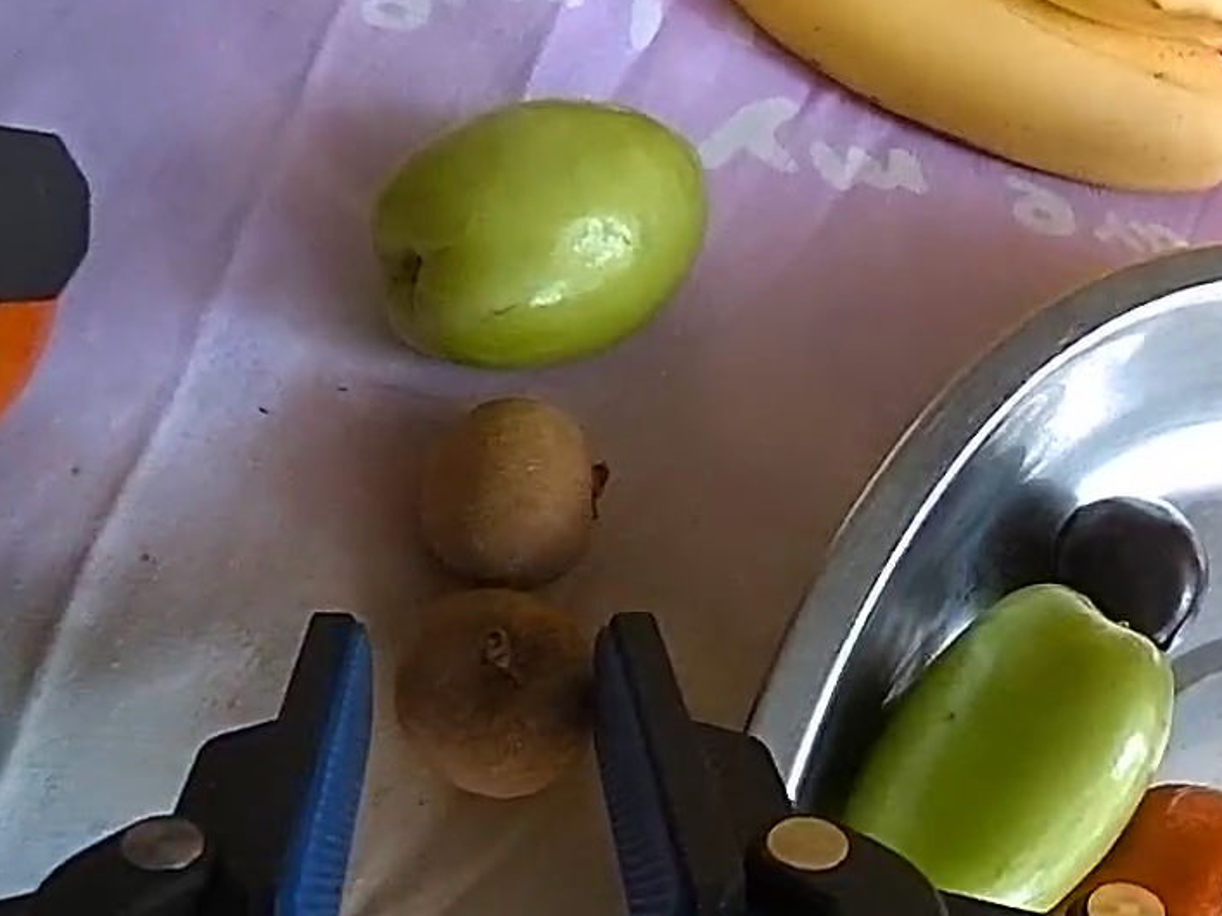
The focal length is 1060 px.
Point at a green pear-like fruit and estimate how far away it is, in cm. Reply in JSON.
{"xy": [543, 227], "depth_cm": 13.3}
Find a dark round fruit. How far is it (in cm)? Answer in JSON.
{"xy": [1129, 553], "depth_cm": 13.4}
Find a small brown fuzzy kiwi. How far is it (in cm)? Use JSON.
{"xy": [496, 671], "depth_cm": 11.8}
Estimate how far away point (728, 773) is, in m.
0.090
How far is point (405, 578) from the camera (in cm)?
14.1
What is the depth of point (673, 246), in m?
0.143
